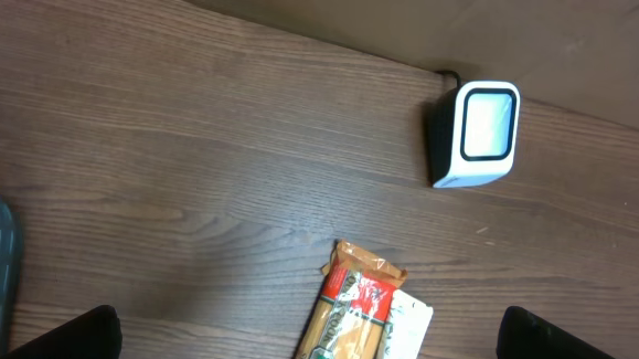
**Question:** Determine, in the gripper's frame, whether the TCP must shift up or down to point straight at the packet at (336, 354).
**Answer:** down

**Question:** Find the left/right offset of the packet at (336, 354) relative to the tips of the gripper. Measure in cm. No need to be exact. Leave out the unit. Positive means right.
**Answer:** 4

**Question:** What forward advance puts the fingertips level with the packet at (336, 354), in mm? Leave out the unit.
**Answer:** 214

